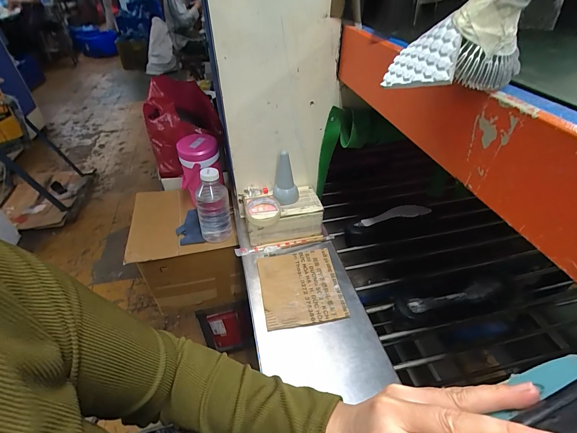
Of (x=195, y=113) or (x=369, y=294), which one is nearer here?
(x=369, y=294)

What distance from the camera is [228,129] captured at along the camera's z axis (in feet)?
2.350

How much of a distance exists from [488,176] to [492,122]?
55mm

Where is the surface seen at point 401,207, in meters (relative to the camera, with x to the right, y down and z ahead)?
(0.327, -0.025, 0.862)

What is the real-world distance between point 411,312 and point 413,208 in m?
0.330

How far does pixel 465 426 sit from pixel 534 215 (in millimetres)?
204

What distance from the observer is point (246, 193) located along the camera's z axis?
81.7 centimetres

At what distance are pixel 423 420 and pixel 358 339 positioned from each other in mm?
425

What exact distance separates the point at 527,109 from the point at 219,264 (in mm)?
842

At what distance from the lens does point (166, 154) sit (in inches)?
42.32

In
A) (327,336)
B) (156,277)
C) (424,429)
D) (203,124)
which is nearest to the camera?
(424,429)

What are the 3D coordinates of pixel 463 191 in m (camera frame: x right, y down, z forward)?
(0.587, -0.083, 1.005)

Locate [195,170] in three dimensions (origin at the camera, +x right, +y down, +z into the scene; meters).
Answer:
(-0.284, -0.141, 0.913)

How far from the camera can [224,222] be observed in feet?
2.986

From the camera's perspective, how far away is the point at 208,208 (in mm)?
870

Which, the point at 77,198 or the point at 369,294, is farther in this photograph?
the point at 77,198

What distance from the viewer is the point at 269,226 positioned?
29.64 inches

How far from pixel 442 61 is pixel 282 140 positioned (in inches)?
19.10

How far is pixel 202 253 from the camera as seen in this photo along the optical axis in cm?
89.4

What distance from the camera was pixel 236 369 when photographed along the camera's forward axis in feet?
1.022

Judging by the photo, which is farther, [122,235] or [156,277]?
[122,235]

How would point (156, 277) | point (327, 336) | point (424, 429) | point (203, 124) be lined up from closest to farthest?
point (424, 429)
point (327, 336)
point (156, 277)
point (203, 124)

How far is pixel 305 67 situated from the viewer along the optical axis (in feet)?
2.117
